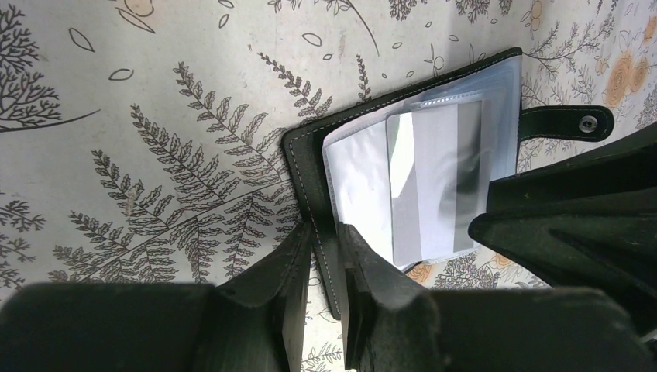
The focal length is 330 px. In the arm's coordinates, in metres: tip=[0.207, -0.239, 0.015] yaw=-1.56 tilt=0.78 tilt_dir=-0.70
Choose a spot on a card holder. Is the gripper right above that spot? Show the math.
Card holder: at (548, 122)
Going straight down, the gripper lands at: (321, 229)
Error right in the picture ≈ 0.149 m
Error up in the picture ≈ 0.042 m
Picture right, in the arm's axes = (cos(yaw), sin(yaw)) = (cos(-1.56), sin(-1.56)) = (0.011, -1.000)
Picture up, in the arm's axes = (-sin(yaw), cos(yaw)) = (1.000, 0.011)
Move = error right · picture right + error up · picture up = 0.149 · (0.011, -1.000) + 0.042 · (1.000, 0.011) = (0.044, -0.149) m
Target = tip + move = (0.207, -0.239) + (0.044, -0.149) = (0.251, -0.388) m
Distance to move = √(0.044² + (-0.149)²) = 0.155 m
Lined up (within 0.02 m)? 0.155 ≥ 0.02, so no
